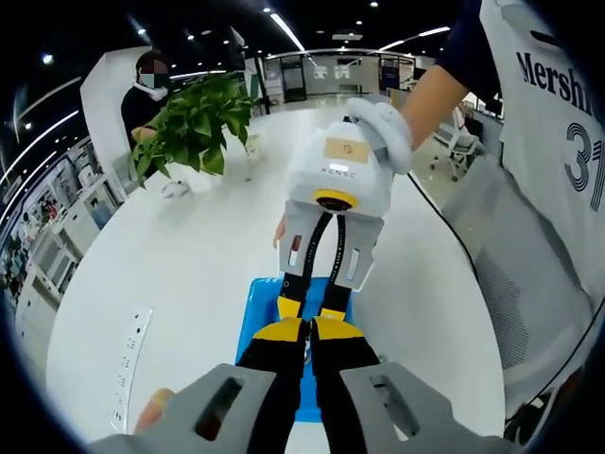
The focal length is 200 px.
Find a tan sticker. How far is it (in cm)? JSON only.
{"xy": [347, 148], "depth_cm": 10.8}
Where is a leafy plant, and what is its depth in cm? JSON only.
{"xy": [194, 117], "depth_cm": 35.5}
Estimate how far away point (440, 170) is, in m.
1.950
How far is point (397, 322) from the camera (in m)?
0.226
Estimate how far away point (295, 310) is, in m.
0.162
